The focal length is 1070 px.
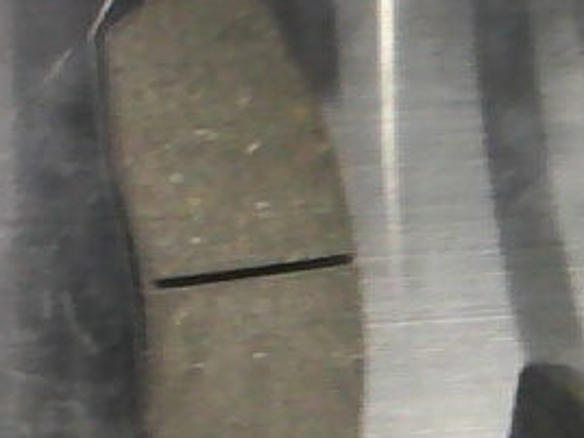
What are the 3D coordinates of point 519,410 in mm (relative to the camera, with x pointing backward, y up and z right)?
(-116, -20, 24)

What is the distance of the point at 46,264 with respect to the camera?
0.172 metres

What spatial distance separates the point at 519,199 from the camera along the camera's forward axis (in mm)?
184

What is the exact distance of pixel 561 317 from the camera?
185 millimetres

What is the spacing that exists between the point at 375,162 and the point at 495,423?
0.159 feet

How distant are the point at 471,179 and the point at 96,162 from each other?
63 mm

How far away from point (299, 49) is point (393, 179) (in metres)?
0.027

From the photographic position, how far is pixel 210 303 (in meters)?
0.168

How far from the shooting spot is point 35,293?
0.172m

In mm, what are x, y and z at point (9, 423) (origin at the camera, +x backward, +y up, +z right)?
(-172, -33, -45)

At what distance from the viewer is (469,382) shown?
18.3 cm

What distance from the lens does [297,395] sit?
0.558 feet

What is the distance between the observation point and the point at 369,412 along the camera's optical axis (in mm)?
181

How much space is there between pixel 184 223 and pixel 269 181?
0.015 metres

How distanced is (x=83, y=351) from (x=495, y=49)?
3.35 inches

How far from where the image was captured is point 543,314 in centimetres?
18.5

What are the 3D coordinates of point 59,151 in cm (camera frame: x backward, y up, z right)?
(-17.2, 1.1, -3.8)

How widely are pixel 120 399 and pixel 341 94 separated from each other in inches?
2.45
